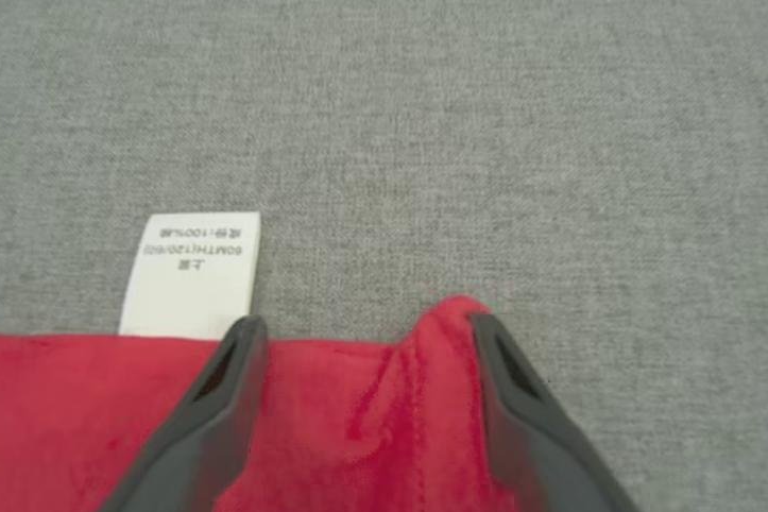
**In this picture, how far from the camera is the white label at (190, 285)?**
The depth is 0.116 m.

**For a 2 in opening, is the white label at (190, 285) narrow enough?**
yes

